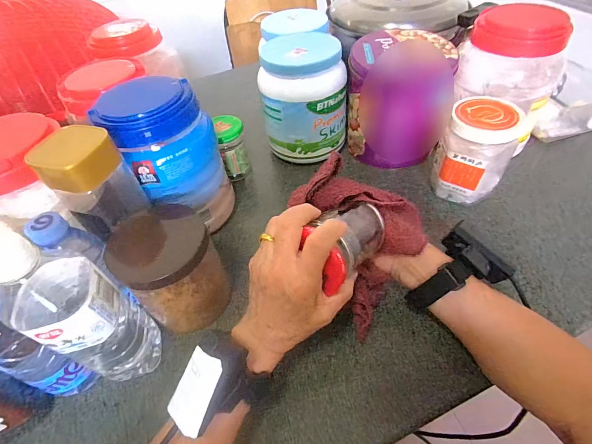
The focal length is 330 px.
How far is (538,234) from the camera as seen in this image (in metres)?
0.440

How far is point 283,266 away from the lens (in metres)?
0.268

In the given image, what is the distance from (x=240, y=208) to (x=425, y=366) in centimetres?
33.0

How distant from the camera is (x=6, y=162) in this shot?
0.317 meters

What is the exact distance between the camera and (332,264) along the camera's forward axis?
0.262m

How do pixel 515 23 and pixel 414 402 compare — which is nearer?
pixel 414 402

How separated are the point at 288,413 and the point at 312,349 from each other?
6.7 centimetres

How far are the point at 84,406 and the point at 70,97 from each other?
38.9 cm

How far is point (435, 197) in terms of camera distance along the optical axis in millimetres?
488

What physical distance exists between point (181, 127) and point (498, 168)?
42.1 centimetres

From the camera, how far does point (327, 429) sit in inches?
12.39

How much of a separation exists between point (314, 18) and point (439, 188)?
37.7 centimetres

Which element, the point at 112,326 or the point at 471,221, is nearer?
the point at 112,326

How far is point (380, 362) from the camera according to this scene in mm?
350

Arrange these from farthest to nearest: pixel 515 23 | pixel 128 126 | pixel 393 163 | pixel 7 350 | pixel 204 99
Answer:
pixel 204 99, pixel 393 163, pixel 515 23, pixel 128 126, pixel 7 350

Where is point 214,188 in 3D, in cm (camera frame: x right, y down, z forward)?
(-11.0, -4.6, 44.4)

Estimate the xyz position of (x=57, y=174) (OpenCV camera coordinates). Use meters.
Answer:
(-0.222, -0.044, 0.305)

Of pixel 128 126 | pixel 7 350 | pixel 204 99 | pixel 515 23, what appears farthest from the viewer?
pixel 204 99

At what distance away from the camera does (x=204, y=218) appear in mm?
446

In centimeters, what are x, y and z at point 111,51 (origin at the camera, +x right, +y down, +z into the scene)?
(-31.0, -28.6, 55.1)

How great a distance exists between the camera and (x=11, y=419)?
1.021 feet

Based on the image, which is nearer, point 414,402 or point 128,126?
point 414,402

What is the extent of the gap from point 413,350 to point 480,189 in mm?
251
